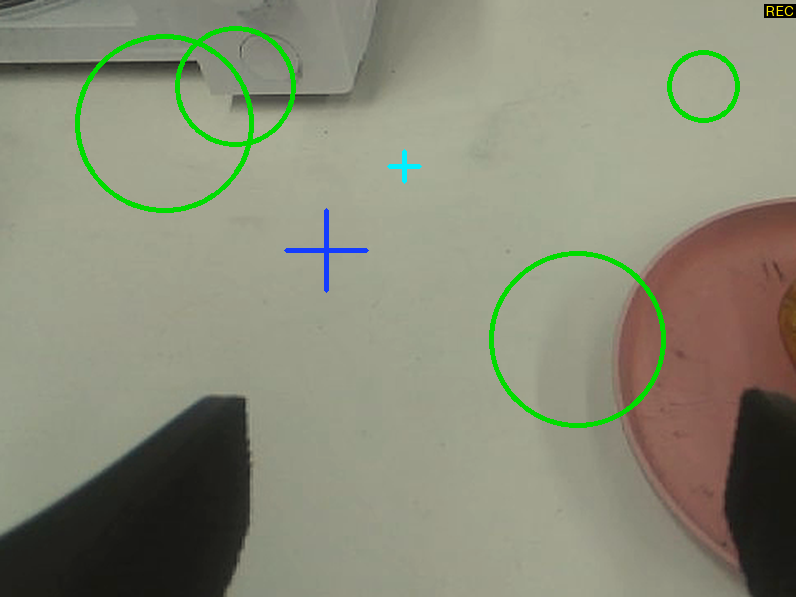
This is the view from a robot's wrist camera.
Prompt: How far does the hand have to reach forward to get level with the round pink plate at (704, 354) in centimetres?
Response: 24.9

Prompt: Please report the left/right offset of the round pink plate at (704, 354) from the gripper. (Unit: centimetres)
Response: 10.9 right

